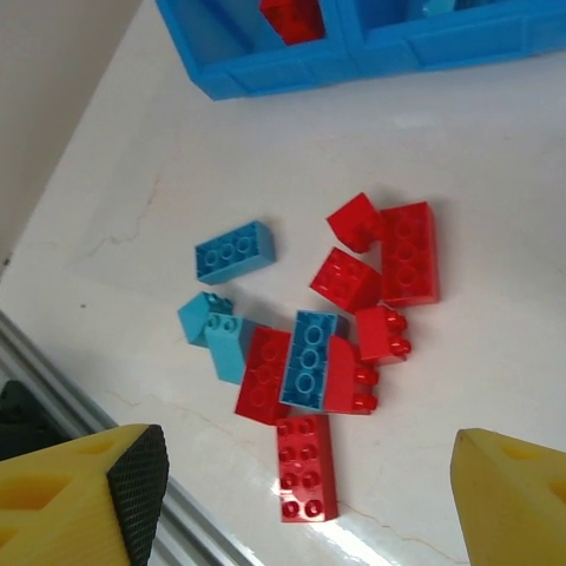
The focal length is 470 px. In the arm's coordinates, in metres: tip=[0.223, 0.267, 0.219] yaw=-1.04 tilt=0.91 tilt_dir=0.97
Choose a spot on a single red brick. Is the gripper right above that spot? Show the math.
Single red brick: pixel (307, 468)
Where the gripper would land: (477, 444)
Gap right in the image ≈ -0.101 m
Gap up in the image ≈ -0.015 m
Image right, in the arm's axes = (cos(yaw), sin(yaw)) = (cos(-1.04), sin(-1.04)) = (0.506, -0.862)
Image up, in the arm's axes = (-sin(yaw), cos(yaw)) = (0.862, 0.506)
Move = gap right × image right + gap up × image up = -0.101 × (0.506, -0.862) + (-0.015) × (0.862, 0.506) = (-0.064, 0.079) m
Target = tip + move = (0.223, 0.267) + (-0.064, 0.079) = (0.159, 0.346) m
Length of the move = √((-0.064)² + 0.079²) = 0.102 m
Lined up (within 0.02 m)? 0.102 ≥ 0.02, so no
